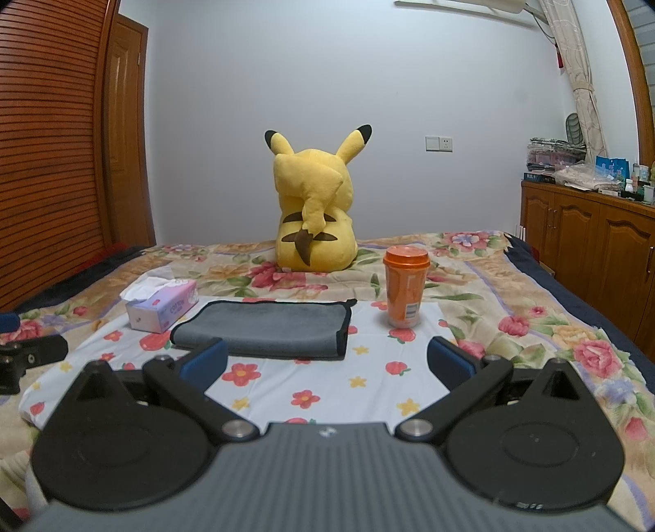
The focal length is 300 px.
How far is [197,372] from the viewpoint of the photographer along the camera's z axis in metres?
0.097

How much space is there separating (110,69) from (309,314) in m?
1.207

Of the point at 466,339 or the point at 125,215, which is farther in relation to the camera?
the point at 125,215

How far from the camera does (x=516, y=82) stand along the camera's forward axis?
1.431 meters

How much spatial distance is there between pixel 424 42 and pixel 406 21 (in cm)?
18.7

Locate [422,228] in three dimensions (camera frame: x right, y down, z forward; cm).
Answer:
(58.0, -24.8, 183.3)

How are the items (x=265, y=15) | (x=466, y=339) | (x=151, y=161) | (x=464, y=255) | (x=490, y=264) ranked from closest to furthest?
(x=466, y=339)
(x=490, y=264)
(x=464, y=255)
(x=265, y=15)
(x=151, y=161)

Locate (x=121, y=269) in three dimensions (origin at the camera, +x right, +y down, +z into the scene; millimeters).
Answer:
(-691, 2, 836)

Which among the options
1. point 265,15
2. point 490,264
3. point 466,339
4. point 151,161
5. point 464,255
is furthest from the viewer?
point 151,161

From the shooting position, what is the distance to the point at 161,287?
0.569 m

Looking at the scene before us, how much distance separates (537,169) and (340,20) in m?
1.542

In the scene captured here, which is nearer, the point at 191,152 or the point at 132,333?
the point at 132,333

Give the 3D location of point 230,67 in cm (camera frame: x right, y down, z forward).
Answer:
(-64.0, -129.9, 156.8)

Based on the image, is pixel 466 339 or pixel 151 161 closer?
pixel 466 339

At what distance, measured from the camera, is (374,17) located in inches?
55.32

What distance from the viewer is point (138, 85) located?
1.538 meters

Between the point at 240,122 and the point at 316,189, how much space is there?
4.172 ft

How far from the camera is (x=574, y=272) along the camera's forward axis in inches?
45.57

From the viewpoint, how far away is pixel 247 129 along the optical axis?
5.604ft

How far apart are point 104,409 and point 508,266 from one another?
100.0 cm

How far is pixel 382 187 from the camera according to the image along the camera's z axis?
1772 mm

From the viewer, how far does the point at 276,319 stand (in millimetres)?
553

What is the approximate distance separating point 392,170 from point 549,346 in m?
1.490
